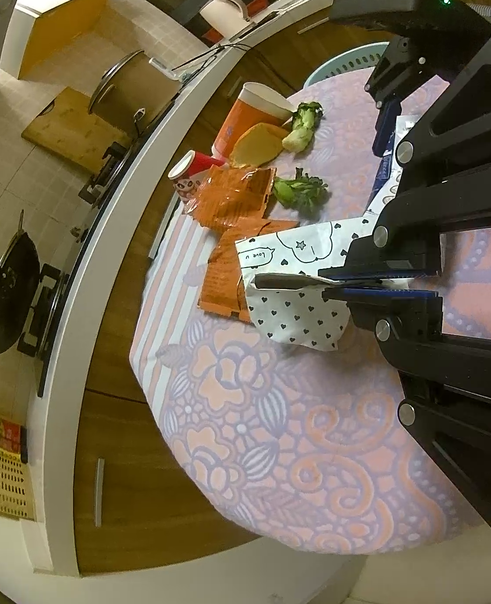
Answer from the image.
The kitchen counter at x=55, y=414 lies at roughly 28 cm from the camera.
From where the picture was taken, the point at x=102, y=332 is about 36 cm away.
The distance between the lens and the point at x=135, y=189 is 39 cm.
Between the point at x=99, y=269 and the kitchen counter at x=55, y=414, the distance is 22 cm.
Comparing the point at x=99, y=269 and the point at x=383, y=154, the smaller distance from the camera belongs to the point at x=383, y=154.
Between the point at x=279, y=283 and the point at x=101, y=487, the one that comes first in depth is the point at x=279, y=283.
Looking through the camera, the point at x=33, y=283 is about 46 cm away.
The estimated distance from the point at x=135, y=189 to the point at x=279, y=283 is 37 cm.
